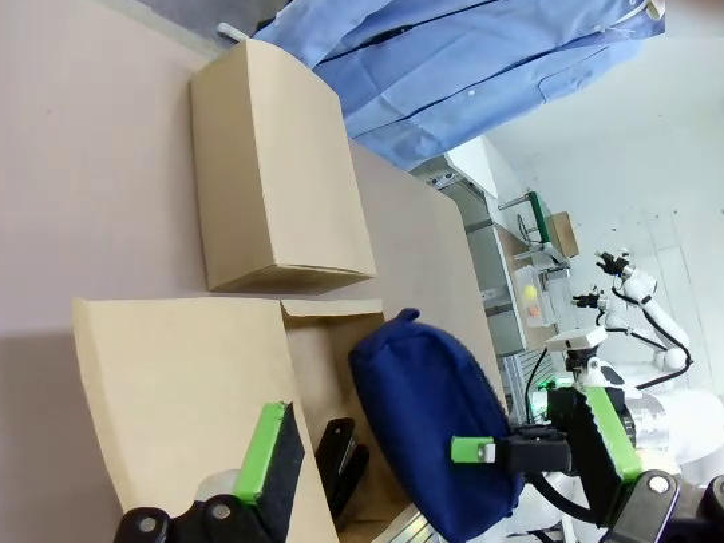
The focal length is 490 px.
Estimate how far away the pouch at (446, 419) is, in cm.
44.3
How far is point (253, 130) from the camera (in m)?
0.409
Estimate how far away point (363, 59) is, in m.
0.722
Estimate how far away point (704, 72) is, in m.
2.731
